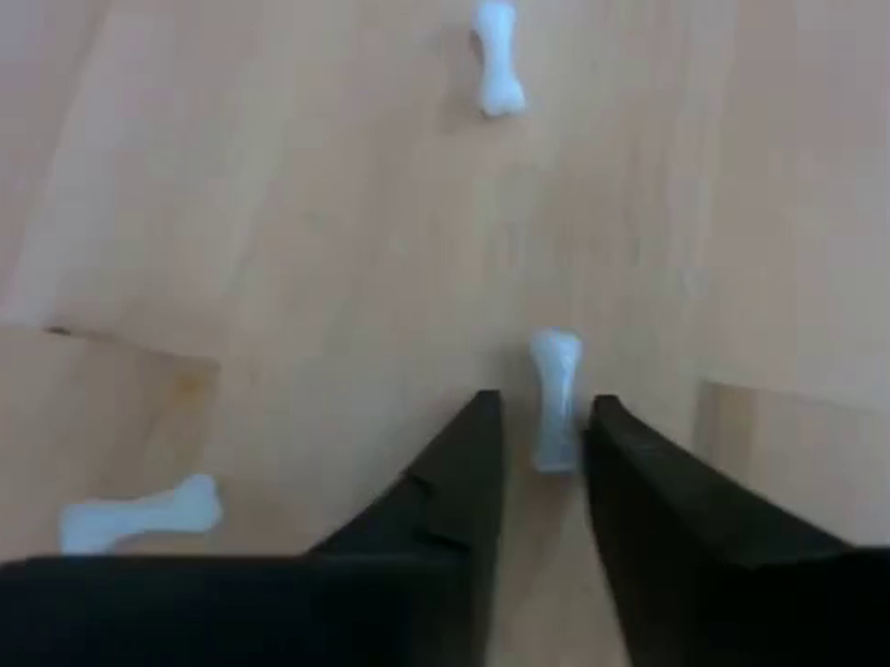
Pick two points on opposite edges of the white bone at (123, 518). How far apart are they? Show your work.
Physical size ≈ 2.4 cm
Endpoints: (61, 532), (217, 499)
Apparent size = √((217 - 61)² + (532 - 499)²) = 159 px
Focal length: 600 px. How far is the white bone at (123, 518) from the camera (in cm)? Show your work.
Depth = focal length · physical size / apparent size = 600 · 2.4 / 159 = 9.1 cm
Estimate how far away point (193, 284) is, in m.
0.104
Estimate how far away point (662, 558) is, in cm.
7.3
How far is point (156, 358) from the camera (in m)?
0.101
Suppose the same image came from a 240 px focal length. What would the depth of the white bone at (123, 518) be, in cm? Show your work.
Depth = focal length · physical size / apparent size = 240 · 2.4 / 159 = 3.6 cm
